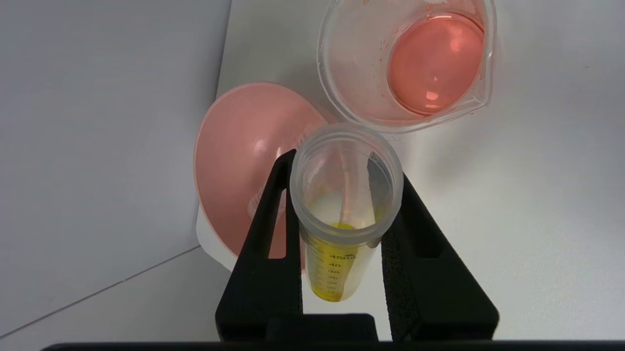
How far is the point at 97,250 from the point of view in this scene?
304 mm

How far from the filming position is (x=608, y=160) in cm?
19.3

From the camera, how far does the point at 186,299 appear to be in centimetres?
45.6

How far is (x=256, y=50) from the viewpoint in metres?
0.311

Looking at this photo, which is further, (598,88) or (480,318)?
(598,88)

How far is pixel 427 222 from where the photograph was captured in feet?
0.282

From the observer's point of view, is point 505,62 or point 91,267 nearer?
point 505,62

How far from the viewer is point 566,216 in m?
0.210

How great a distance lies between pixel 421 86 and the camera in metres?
0.236

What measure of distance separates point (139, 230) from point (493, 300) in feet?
1.120

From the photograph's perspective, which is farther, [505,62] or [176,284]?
[176,284]

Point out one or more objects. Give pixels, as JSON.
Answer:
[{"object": "yellow tube", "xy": [342, 215]}]

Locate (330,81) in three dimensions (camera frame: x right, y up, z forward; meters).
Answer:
(0.011, 0.049, 0.167)

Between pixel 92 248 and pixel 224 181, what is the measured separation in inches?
5.64

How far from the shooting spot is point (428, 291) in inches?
2.69

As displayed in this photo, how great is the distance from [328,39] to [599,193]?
0.197m

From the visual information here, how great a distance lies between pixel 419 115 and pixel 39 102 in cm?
27.6

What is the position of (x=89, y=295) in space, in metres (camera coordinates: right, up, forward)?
(-0.223, -0.124, 0.315)
